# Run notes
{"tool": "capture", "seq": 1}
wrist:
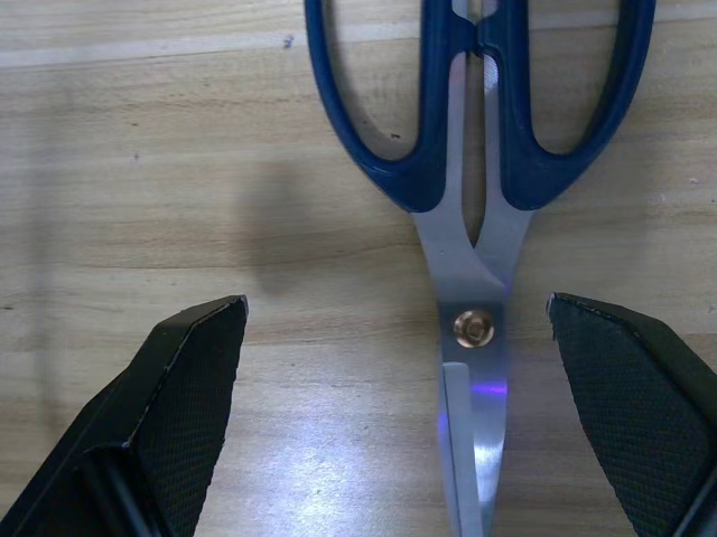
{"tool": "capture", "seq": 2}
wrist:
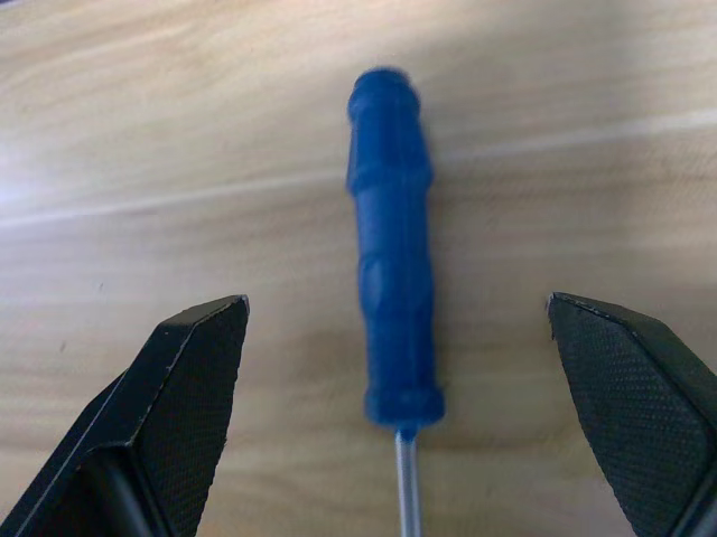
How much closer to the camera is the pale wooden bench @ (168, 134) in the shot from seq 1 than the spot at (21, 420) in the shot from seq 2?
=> 0.020 m
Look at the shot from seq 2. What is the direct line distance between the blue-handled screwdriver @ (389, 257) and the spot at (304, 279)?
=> 0.030 m
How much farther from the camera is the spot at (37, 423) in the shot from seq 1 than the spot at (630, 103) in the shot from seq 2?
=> 0.027 m
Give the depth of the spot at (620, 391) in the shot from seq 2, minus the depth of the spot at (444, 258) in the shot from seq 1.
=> -0.034 m
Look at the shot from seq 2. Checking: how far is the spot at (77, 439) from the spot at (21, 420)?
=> 0.113 m
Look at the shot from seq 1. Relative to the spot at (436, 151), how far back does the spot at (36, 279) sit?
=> 0.024 m
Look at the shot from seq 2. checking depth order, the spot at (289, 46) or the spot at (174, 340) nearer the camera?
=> the spot at (174, 340)
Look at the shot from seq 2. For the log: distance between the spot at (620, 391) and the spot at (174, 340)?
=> 0.075 m
